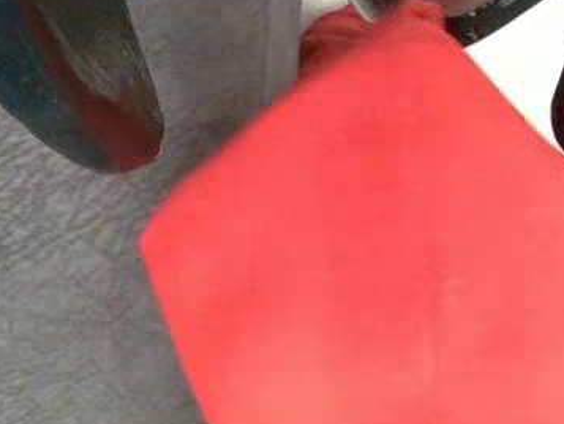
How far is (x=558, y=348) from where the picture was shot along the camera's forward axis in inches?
3.99

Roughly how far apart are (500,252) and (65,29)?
74 millimetres

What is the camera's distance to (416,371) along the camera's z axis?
0.105 m

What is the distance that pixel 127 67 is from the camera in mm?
82

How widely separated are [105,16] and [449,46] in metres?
0.059

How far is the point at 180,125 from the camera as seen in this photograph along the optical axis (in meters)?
0.183

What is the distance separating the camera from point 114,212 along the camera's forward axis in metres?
0.181

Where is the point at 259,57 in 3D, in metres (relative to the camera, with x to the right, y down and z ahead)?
(-0.007, -0.050, 0.203)

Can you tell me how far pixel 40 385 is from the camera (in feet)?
0.619

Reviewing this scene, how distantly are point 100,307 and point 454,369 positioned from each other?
0.386 feet

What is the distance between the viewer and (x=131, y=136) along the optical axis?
9.3cm

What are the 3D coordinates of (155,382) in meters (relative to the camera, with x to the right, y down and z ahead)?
(-0.040, 0.055, 0.207)

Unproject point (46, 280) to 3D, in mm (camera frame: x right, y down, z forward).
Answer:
(-65, 19, 179)

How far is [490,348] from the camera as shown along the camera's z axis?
10.3 centimetres

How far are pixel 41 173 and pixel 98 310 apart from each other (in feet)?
0.148

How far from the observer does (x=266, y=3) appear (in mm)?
201
